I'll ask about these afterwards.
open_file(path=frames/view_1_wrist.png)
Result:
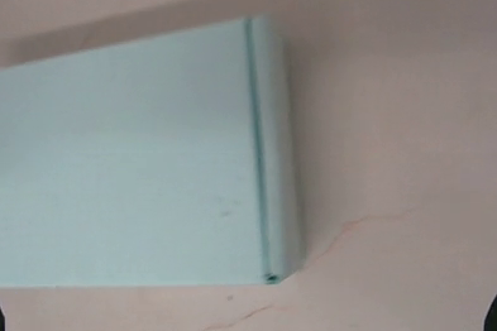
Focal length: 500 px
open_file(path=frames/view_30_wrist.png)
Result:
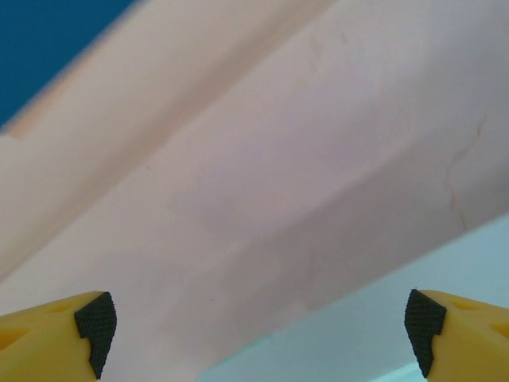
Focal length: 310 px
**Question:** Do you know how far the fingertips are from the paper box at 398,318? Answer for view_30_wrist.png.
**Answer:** 186 mm

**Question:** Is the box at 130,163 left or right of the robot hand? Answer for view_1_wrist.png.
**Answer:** Left

